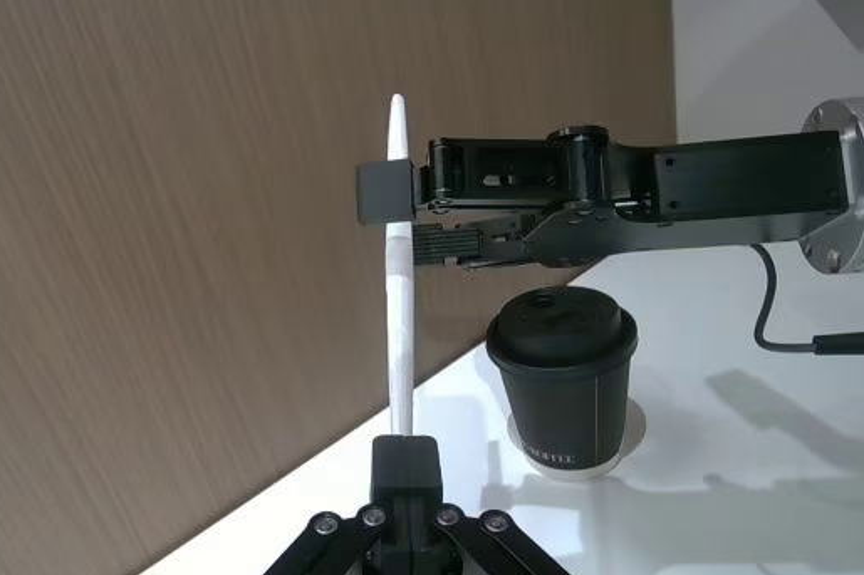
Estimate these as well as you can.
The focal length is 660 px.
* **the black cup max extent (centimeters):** 11.6
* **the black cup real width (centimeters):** 7.5
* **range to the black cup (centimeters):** 37.4
